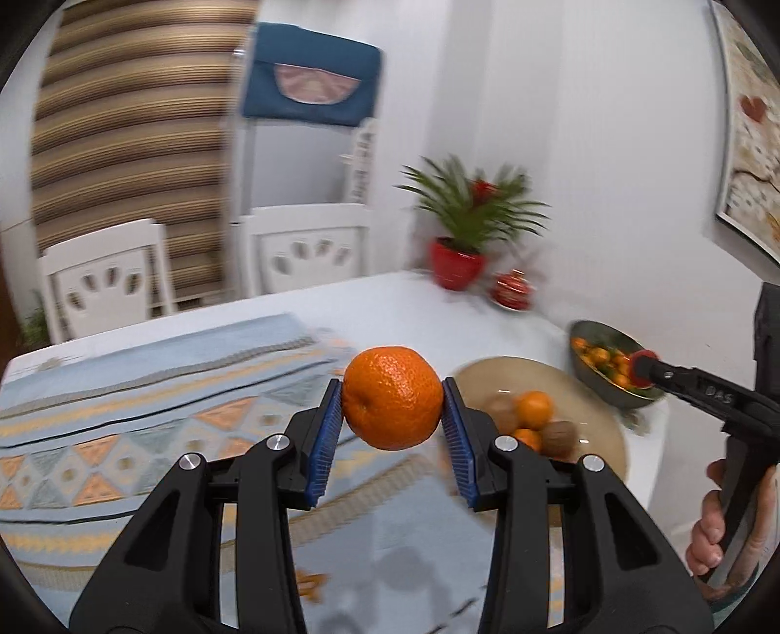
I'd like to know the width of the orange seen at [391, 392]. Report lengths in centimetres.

About 3.6 cm, judging by the image.

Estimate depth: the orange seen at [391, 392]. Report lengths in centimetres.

That's 9.8 cm.

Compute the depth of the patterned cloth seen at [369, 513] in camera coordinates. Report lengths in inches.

Estimated at 9.9 in.

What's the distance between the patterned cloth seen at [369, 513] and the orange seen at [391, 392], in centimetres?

They're about 23.3 cm apart.

